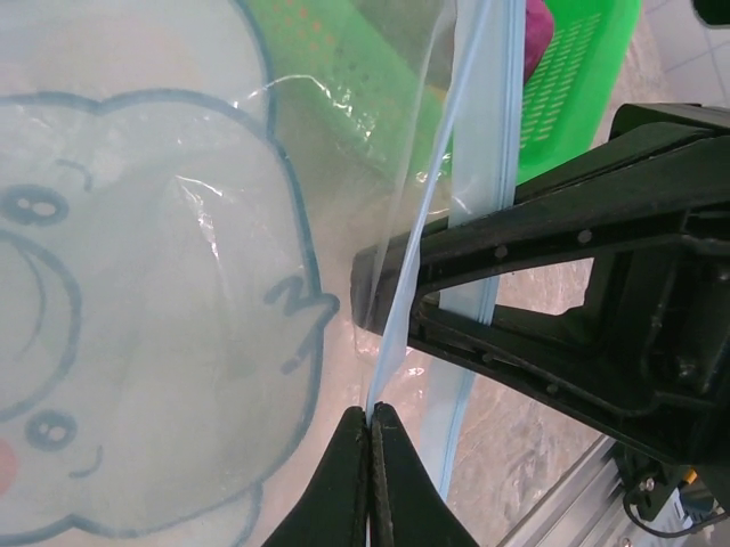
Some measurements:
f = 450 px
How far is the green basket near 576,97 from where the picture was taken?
9.8 in.

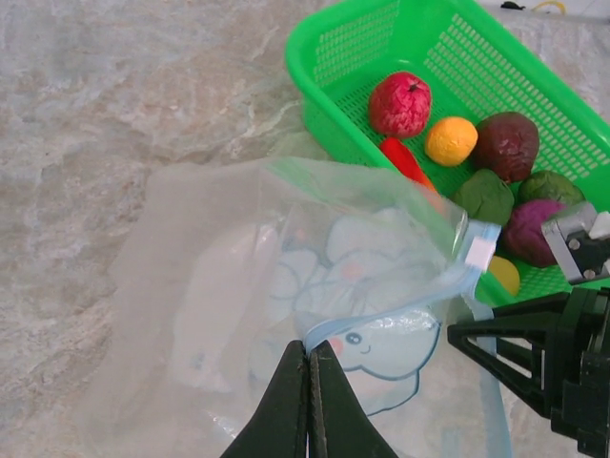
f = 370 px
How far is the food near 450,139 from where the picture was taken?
16.1 in.

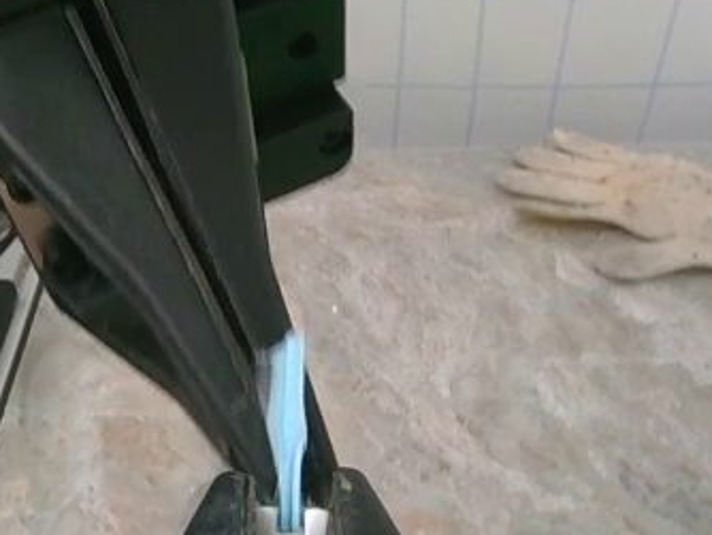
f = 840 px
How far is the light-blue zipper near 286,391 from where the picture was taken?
4.2 in.

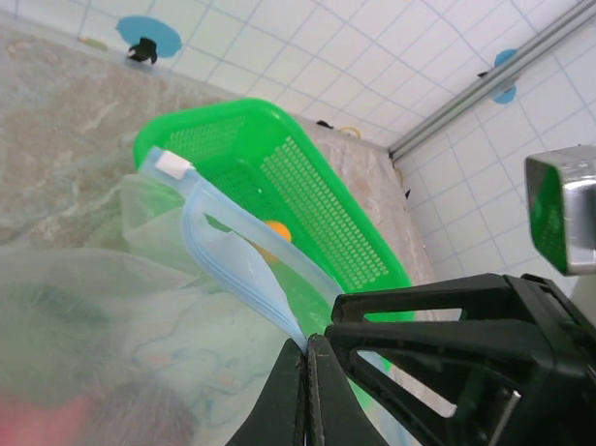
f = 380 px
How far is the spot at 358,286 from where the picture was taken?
22.5 in.

